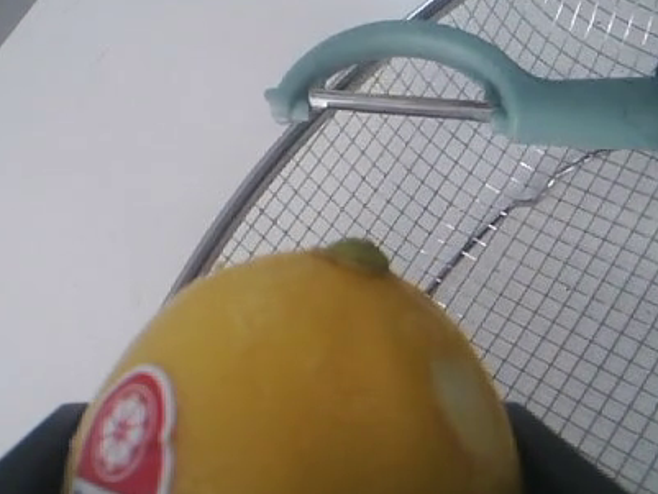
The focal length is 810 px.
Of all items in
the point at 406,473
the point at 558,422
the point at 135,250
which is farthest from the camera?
the point at 135,250

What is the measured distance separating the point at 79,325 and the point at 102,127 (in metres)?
0.110

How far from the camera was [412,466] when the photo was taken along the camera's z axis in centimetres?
8.4

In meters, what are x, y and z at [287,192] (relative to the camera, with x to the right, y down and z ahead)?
(-0.014, -0.019, 0.277)

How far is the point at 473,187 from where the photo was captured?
0.291m

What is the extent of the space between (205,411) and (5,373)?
0.322 m

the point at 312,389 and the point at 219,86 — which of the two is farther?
the point at 219,86

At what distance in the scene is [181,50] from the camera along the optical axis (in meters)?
0.411

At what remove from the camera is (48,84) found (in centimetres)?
44.6

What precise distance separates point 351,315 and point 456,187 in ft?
0.676

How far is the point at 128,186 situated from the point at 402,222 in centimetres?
15.7

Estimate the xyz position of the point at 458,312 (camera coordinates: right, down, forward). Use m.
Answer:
(0.044, 0.022, 0.277)

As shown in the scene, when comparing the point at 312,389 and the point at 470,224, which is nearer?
the point at 312,389

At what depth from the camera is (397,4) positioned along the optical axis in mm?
361

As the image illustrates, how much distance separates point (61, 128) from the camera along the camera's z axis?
0.426m

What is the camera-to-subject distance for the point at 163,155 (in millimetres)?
384

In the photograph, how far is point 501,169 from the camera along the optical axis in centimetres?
29.1

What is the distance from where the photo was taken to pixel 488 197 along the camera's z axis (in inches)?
11.42

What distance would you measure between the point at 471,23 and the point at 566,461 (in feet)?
0.676

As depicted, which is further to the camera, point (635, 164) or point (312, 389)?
point (635, 164)

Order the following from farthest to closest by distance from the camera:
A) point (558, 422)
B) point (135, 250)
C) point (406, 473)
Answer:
point (135, 250), point (558, 422), point (406, 473)

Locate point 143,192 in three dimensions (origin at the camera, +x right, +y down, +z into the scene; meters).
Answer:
(-0.088, -0.026, 0.379)

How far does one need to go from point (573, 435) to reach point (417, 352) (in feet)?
0.585
